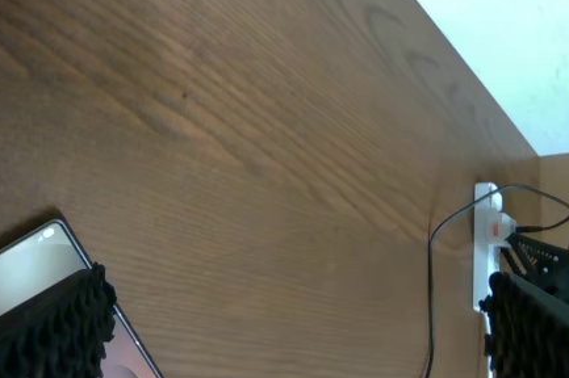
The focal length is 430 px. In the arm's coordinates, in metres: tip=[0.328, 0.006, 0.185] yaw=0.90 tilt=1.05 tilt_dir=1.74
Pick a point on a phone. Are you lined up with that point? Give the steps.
Phone: at (45, 256)
Going straight down, the gripper lands at: (19, 267)
Offset right in the picture ~ 0.011 m
Offset up in the picture ~ 0.005 m
Picture right, in the arm's axes = (cos(yaw), sin(yaw)) = (cos(0.90), sin(0.90)) = (0.622, 0.783)
Picture up, in the arm's axes = (-sin(yaw), cos(yaw)) = (-0.783, 0.622)
Move = offset right * picture right + offset up * picture up = 0.011 * (0.622, 0.783) + 0.005 * (-0.783, 0.622) = (0.003, 0.012) m
New position = tip + move = (0.328, 0.006) + (0.003, 0.012) = (0.331, 0.018) m
Length of the move = sqrt(0.003**2 + 0.012**2) = 0.012 m
Lined up (within 0.02 m)? 0.012 < 0.02, so yes
